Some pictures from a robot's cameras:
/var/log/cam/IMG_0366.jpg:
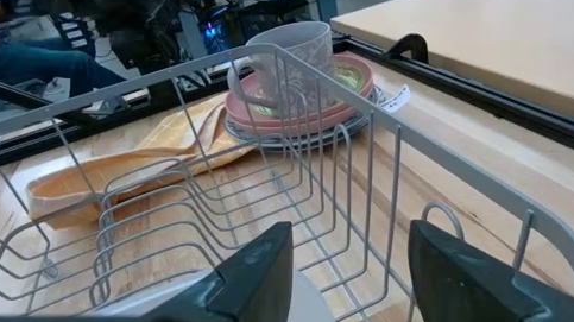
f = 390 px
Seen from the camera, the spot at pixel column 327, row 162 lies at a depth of 18 in.
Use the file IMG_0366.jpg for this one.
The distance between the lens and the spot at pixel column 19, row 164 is 27 in.
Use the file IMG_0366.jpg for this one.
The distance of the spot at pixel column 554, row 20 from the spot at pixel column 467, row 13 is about 8 in.
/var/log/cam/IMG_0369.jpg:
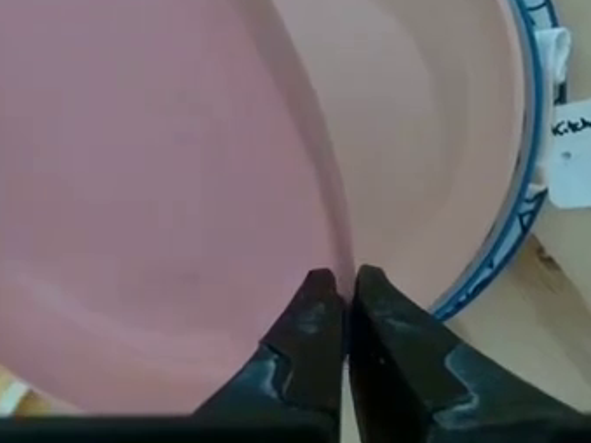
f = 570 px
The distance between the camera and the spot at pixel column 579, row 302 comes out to 8 in.
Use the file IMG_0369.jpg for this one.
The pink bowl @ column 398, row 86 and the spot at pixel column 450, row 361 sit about 7 in from each other.
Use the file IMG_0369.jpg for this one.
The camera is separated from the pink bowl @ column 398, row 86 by 9 in.
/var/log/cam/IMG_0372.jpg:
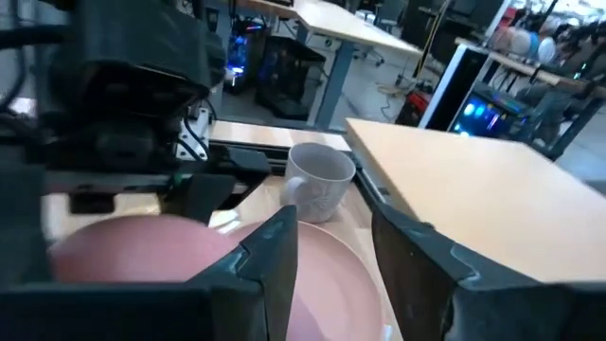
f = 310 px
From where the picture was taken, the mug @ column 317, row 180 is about 17 in away.
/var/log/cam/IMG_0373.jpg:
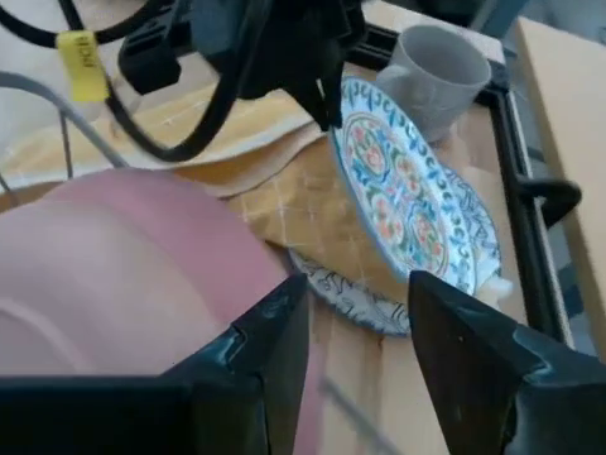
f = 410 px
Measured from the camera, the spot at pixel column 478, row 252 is 15 in away.
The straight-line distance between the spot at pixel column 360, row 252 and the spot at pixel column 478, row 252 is 5 in.
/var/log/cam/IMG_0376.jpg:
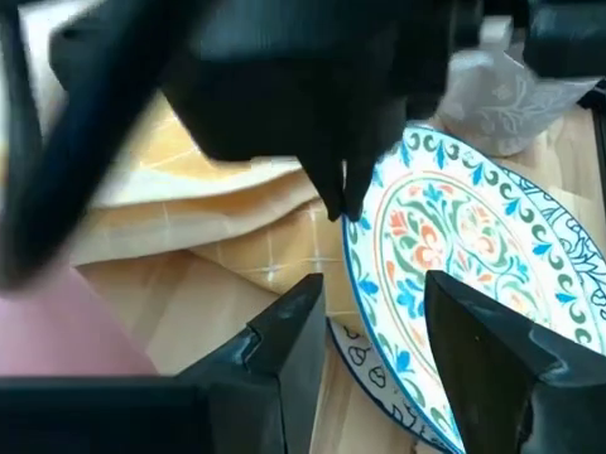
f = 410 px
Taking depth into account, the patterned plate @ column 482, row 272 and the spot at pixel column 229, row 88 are 9 in apart.
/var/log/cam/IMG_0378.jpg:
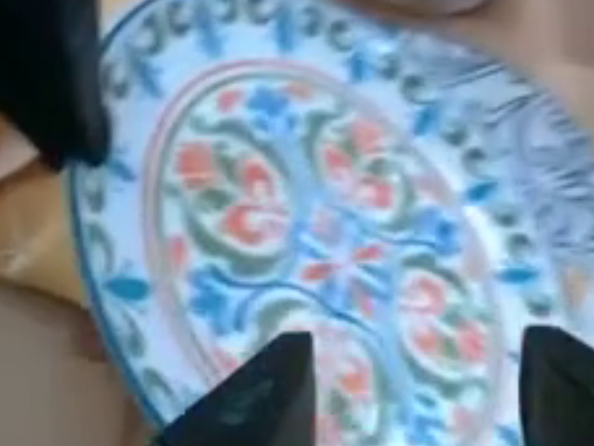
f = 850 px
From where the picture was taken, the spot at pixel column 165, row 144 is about 10 in away.
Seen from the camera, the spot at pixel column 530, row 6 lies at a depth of 17 in.
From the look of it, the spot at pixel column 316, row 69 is 12 in from the camera.
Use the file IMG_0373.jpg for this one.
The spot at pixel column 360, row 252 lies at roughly 14 in from the camera.
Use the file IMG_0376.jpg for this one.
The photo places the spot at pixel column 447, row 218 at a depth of 11 in.
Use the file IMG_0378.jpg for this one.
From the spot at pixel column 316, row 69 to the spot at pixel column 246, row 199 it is 3 in.
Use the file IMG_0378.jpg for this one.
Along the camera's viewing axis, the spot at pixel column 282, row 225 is 11 in out.
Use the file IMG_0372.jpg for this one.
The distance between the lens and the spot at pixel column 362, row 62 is 202 in.
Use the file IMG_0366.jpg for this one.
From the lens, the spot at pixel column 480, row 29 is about 29 in away.
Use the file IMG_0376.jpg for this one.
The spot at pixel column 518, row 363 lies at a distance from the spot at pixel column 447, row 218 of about 9 in.
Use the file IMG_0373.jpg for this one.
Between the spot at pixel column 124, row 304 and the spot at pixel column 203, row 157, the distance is 8 in.
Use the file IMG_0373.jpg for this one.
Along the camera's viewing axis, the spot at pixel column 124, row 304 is 6 in out.
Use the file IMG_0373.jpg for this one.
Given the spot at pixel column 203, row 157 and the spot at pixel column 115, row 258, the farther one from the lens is the spot at pixel column 203, row 157.
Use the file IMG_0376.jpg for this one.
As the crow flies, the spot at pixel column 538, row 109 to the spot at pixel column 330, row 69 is 11 in.
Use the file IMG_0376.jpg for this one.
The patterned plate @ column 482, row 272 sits 10 in from the camera.
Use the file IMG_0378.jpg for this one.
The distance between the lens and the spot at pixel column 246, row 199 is 11 in.
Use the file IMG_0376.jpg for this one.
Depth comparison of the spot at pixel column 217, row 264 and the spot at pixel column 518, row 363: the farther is the spot at pixel column 217, row 264.
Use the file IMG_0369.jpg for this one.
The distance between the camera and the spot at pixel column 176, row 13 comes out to 4 in.
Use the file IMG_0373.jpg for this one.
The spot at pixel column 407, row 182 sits 14 in from the camera.
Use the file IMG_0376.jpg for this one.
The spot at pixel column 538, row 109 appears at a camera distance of 11 in.
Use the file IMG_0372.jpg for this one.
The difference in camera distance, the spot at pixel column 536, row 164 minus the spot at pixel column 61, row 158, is 35 in.
